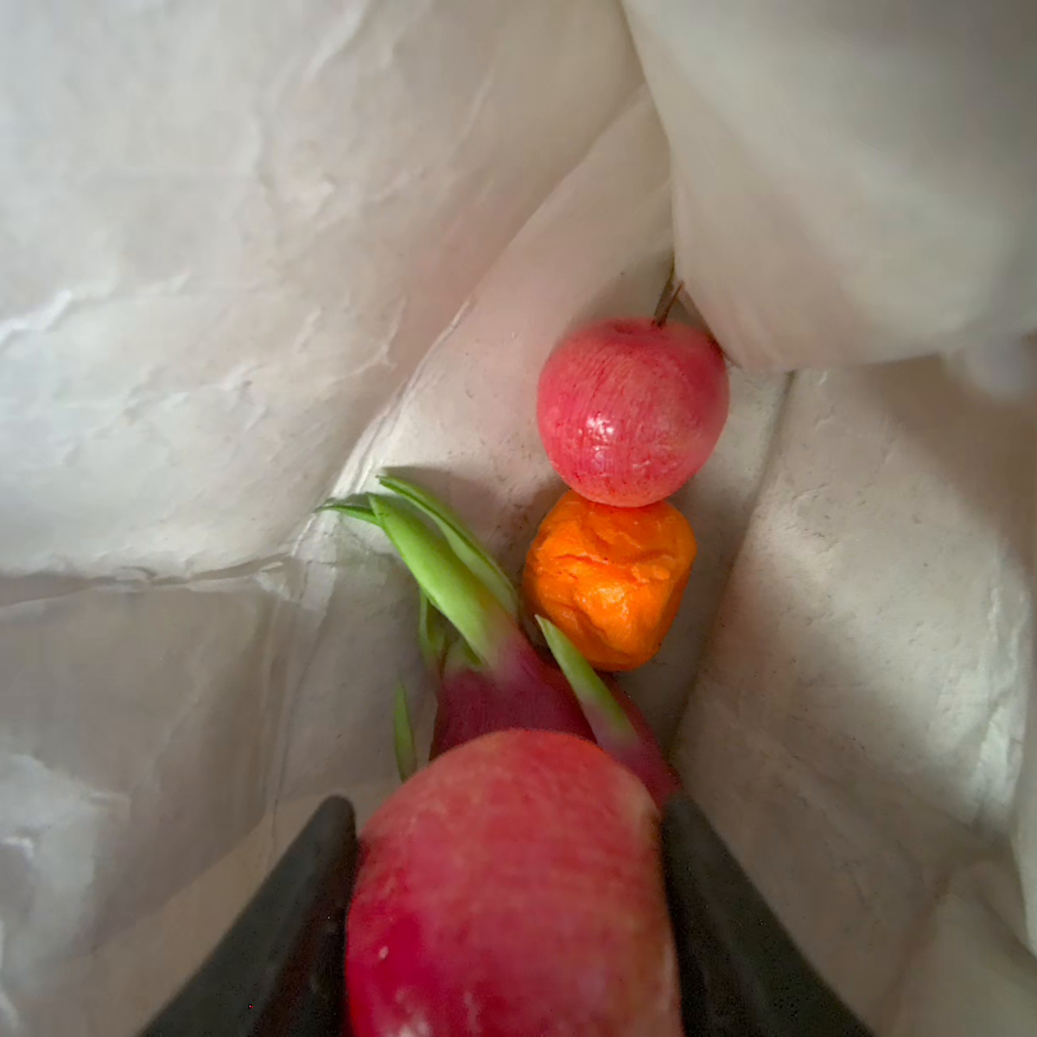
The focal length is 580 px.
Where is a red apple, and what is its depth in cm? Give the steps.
Pixel: (636, 394)
Endpoints: (537, 412), (727, 412)
Apparent size = 727 - 537 = 190 px
Physical size ≈ 6.2 cm
Depth = focal length · physical size / apparent size = 580 · 6.2 / 190 = 18.9 cm
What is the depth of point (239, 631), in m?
0.18
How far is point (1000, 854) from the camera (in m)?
0.15
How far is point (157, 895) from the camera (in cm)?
15.5
